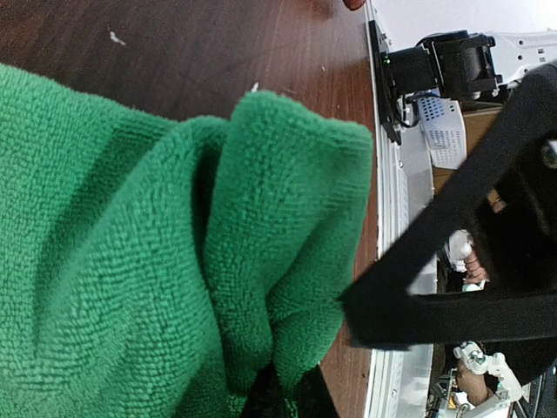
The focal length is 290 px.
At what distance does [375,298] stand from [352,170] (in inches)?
1.21

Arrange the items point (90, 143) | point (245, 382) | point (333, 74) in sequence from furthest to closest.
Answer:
point (333, 74) → point (245, 382) → point (90, 143)

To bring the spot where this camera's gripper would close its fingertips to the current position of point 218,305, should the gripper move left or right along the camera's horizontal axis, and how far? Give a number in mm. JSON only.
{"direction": "left", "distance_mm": 17}

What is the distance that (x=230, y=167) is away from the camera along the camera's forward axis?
2.21 inches

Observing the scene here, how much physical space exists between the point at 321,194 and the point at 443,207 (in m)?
0.028

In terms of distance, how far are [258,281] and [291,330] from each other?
2.1 centimetres

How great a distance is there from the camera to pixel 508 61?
0.789 feet

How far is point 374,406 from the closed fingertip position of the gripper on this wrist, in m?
0.212

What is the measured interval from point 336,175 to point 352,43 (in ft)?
0.894

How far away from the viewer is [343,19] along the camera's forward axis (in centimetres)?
25.6

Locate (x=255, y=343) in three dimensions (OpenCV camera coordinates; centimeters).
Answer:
(-0.8, 3.2, 7.0)

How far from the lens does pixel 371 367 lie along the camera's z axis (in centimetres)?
23.0

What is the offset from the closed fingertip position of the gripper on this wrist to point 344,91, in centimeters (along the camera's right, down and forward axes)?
(4.7, -15.6, 12.9)

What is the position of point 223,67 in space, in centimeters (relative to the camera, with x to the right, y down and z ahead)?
(-2.6, -6.2, 10.7)

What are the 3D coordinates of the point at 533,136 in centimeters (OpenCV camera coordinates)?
(5.5, -1.8, 4.8)

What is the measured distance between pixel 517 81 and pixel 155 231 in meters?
0.396

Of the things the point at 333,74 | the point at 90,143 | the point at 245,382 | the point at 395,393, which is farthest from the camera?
the point at 395,393

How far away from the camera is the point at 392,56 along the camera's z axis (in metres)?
0.326

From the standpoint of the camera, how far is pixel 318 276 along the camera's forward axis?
75mm

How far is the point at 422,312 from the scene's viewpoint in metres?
0.060

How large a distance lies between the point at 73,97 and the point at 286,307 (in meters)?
0.072

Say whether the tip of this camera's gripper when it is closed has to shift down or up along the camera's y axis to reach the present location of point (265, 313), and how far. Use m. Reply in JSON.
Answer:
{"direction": "up", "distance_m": 0.029}

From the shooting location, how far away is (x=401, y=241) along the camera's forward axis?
0.064 meters

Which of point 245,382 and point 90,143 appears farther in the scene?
point 245,382

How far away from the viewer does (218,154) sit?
62 millimetres

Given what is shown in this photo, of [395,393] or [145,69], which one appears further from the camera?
[395,393]
